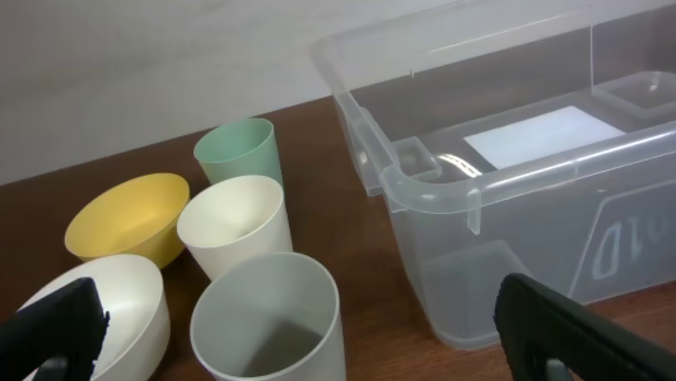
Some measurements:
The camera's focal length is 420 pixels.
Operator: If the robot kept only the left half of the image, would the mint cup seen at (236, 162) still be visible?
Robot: yes
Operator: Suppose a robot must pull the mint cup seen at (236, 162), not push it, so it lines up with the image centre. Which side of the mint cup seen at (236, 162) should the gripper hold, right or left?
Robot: right
